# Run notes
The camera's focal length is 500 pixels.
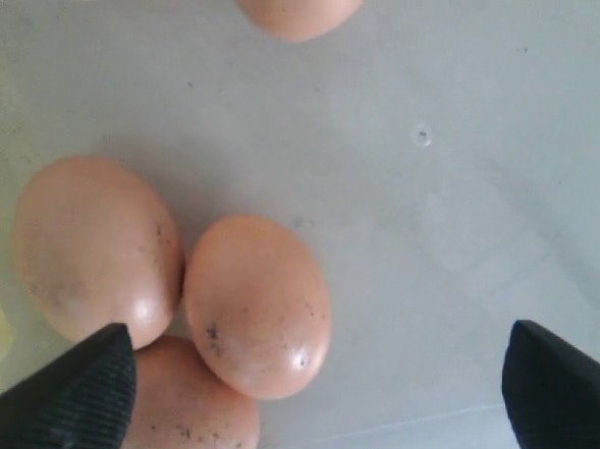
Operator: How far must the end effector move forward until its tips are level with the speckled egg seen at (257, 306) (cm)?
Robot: Approximately 1.5 cm.
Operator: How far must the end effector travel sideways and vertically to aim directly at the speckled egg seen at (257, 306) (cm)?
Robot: Correction is 1.7 cm left and 0.6 cm up.
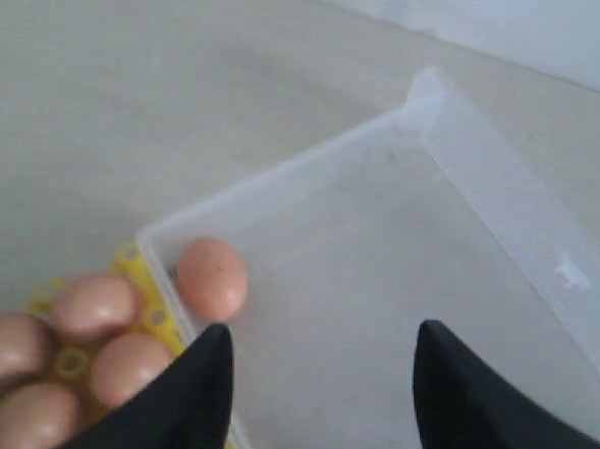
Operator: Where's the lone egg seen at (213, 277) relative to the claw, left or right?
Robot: left
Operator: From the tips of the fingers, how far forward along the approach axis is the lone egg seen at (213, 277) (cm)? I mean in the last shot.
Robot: Around 17.6 cm to go.
